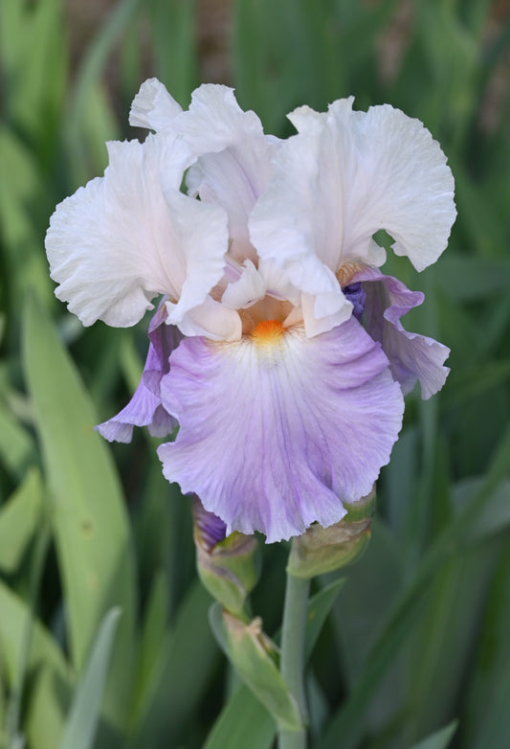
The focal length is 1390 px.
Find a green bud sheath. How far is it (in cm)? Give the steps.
Location: (225, 561)
Edges: (196, 498), (243, 615)
Apparent span = √((243 - 196)² + (615 - 498)²) = 126 px
True span ≈ 4.2 cm
Depth = focal length × true span / apparent span = 1390 × 4.2 / 126 = 46.3 cm
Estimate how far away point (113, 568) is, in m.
0.631
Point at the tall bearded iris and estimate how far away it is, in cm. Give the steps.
Location: (264, 293)
Edges: (230, 90), (302, 531)
Apparent span = √((302 - 230)² + (531 - 90)²) = 447 px
True span ≈ 13.2 cm
Depth = focal length × true span / apparent span = 1390 × 13.2 / 447 = 41.0 cm
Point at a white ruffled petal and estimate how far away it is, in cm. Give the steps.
Location: (352, 198)
Edges: (272, 260), (431, 137)
Apparent span = √((431 - 272)² + (260 - 137)²) = 201 px
True span ≈ 5.9 cm
Depth = focal length × true span / apparent span = 1390 × 5.9 / 201 = 40.8 cm
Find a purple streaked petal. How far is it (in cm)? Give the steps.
Location: (280, 426)
Edges: (158, 451), (403, 403)
Apparent span = √((403 - 158)² + (451 - 403)²) = 250 px
True span ≈ 7.2 cm
Depth = focal length × true span / apparent span = 1390 × 7.2 / 250 = 40.0 cm
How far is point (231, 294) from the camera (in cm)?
41.8
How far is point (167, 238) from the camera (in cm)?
41.7
